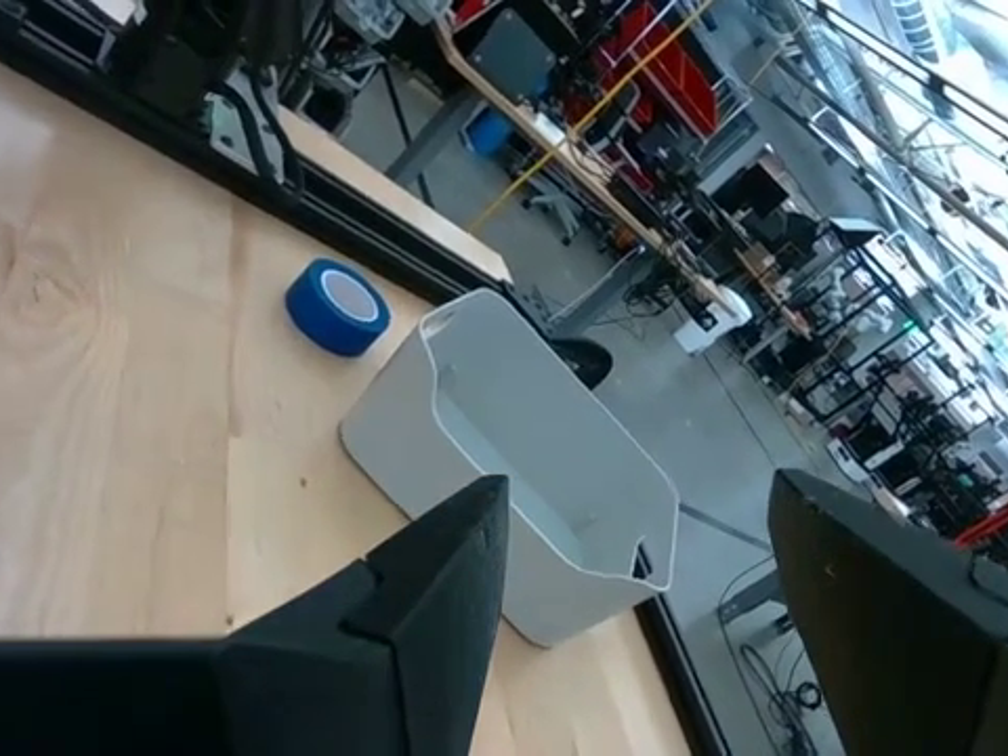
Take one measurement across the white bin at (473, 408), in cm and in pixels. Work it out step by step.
Real span: about 18.2 cm
Endpoints: (399, 349), (641, 599)
Span in pixels = sqrt((641 - 399)^2 + (599 - 349)^2) = 348 px
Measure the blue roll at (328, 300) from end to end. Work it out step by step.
Real span: about 5.8 cm
Endpoints: (301, 273), (371, 343)
Span in pixels = sqrt((371 - 301)^2 + (343 - 273)^2) = 99 px
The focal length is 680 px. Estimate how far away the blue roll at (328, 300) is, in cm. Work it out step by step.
Distance = focal length * real span / span in pixels = 680 * 5.8 / 99 = 39.8 cm
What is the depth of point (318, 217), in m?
0.477
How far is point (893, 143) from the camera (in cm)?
455.7
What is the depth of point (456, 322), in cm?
43.6
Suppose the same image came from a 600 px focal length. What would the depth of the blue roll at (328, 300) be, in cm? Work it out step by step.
Distance = focal length * real span / span in pixels = 600 * 5.8 / 99 = 35.2 cm
